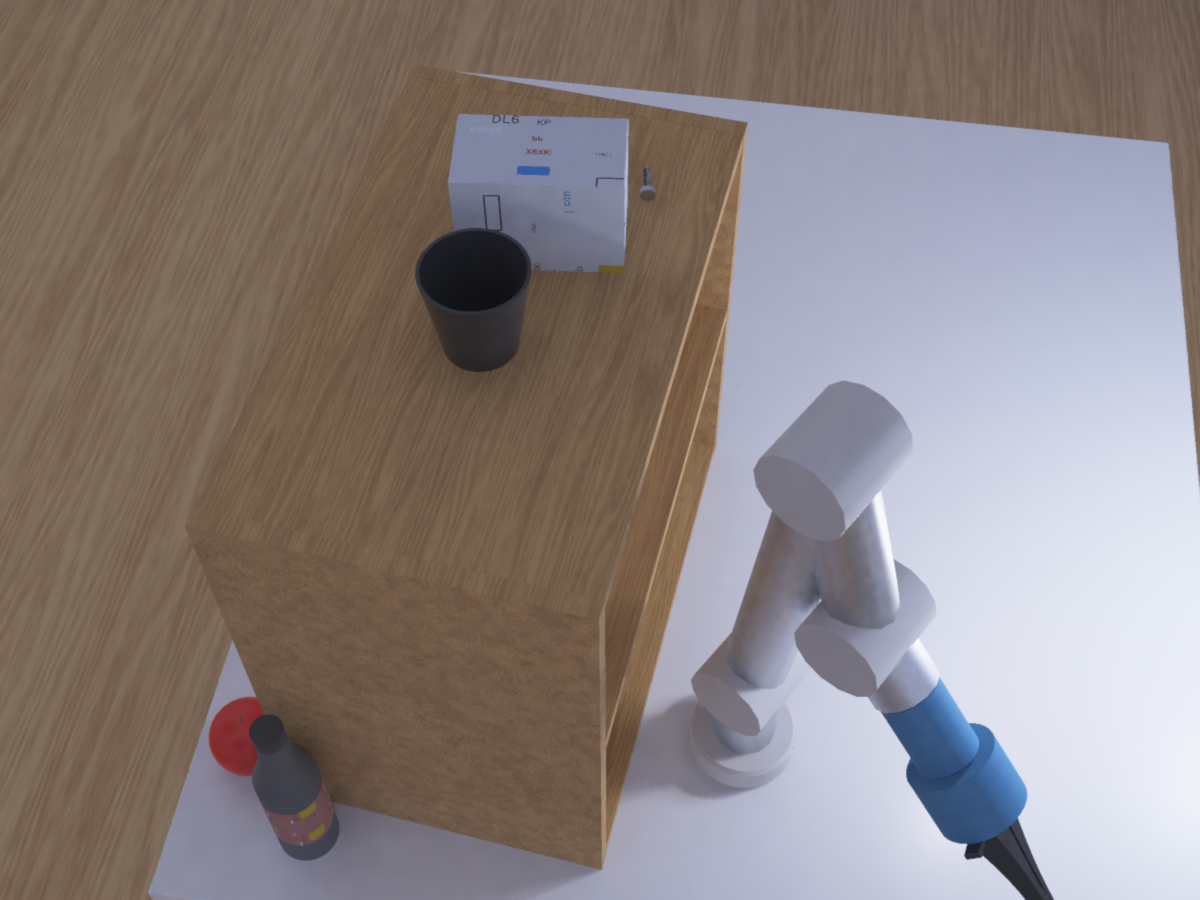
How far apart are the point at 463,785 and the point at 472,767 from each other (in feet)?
0.159

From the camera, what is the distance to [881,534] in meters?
1.145

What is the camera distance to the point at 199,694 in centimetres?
251.3

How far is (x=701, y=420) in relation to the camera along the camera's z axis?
1721 mm

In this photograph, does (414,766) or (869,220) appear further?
(869,220)

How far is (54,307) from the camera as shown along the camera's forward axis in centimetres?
300.6

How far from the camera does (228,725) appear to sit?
1494 millimetres

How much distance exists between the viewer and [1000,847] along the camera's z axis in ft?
4.262

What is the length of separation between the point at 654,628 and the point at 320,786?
15.67 inches

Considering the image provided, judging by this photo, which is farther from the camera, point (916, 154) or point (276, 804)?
point (916, 154)

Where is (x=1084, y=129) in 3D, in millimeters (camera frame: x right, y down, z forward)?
(1045, -691, 3285)

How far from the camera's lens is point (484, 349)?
1.179 m

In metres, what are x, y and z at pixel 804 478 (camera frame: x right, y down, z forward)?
(0.144, 0.020, 1.071)

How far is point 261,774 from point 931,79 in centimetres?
252.9

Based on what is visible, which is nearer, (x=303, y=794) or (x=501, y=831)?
(x=303, y=794)

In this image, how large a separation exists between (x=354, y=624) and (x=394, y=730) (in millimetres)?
186

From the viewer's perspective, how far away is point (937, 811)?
50.48 inches
